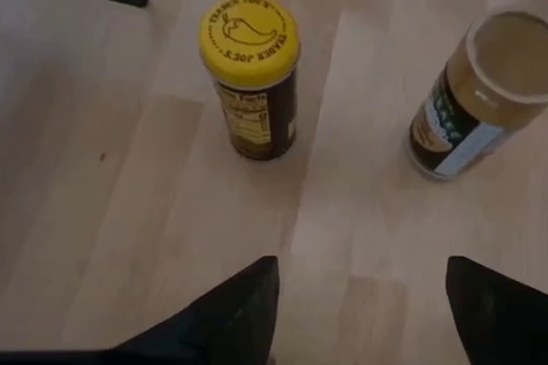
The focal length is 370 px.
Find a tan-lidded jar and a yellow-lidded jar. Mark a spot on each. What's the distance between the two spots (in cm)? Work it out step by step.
Tan-lidded jar: pixel (508, 70), depth: about 18.5 cm
Yellow-lidded jar: pixel (250, 39), depth: about 17.7 cm
Difference in the image plane: about 12.7 cm
Depth difference = 18.5 - 17.7 = 0.8 cm
Straight-line distance = sqrt(difference in the image plane^2 + depth difference^2) = sqrt(12.7^2 + 0.8^2) = 12.7 cm
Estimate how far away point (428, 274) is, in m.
0.27
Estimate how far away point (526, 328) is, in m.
0.07
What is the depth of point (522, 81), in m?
0.18
